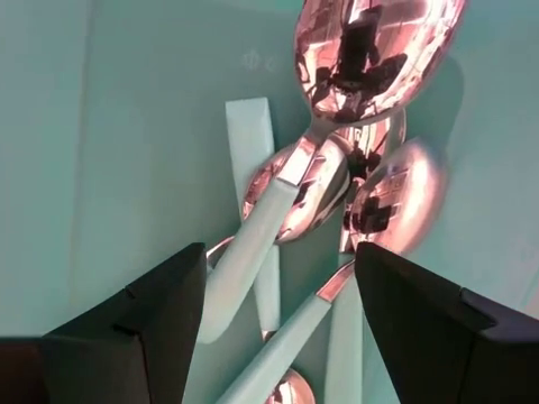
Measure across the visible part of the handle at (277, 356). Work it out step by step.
Physical size ≈ 1.5 cm
Edge pixels: (265, 346), (289, 366)
Size in pixels = √((289 − 265)² + (366 − 346)²) = 31 px
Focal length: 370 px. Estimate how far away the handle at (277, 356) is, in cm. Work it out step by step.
Distance from the camera = focal length × physical size ÷ size in pixels = 370 × 1.5 ÷ 31 = 17.9 cm
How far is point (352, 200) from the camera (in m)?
0.163
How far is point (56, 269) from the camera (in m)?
0.191
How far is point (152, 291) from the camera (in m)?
0.073
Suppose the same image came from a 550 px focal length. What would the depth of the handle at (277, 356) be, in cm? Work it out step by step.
Distance from the camera = focal length × physical size ÷ size in pixels = 550 × 1.5 ÷ 31 = 26.6 cm
